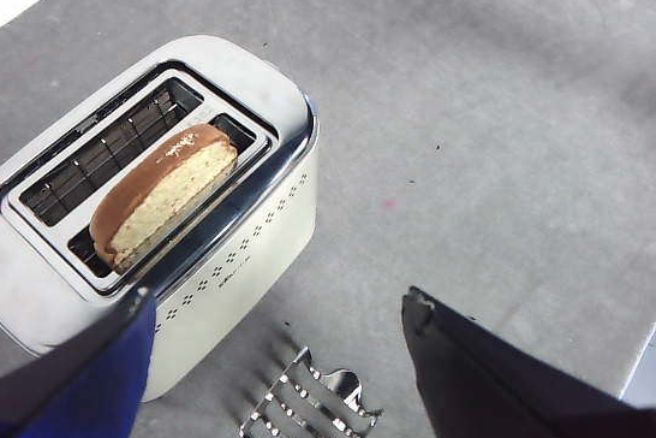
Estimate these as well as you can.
(1) Calculate the gripper-frame translation, excluding approach, that aligns the gripper with the rack at (310,419). No need to be exact.
Solution: right: 0.03 metres, then down: 0.26 metres
(2) Suppose you drive the end effector forward by 0.6 metres. Would you still come up short of the rack at (310,419)? Write 1 for yes and 0 for no.
Solution: 0
